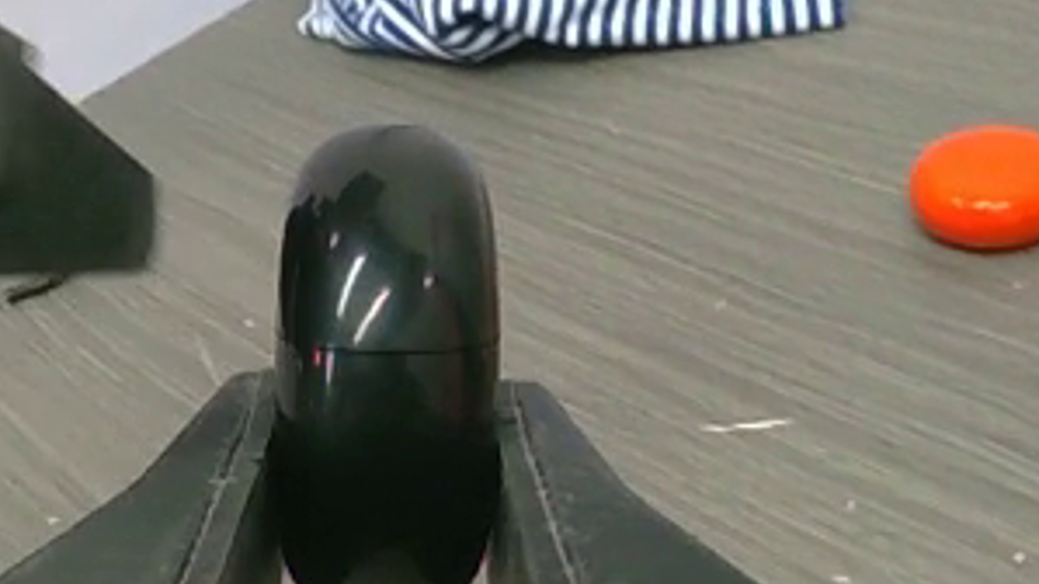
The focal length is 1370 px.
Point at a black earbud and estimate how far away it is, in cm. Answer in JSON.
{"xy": [390, 283], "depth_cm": 11.8}
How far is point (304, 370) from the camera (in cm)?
11.8
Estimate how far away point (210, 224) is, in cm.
56.5
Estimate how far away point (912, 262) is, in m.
0.427
